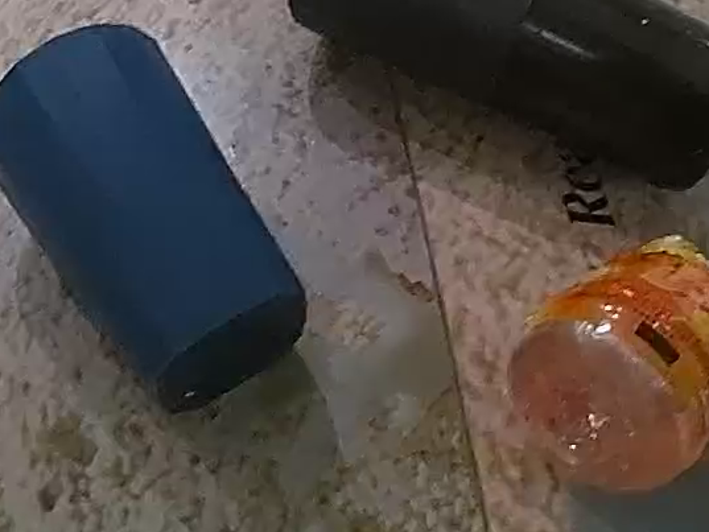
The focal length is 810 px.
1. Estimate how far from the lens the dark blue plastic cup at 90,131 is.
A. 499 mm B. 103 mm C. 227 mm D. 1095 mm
C.
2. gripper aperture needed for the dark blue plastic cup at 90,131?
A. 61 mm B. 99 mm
A.
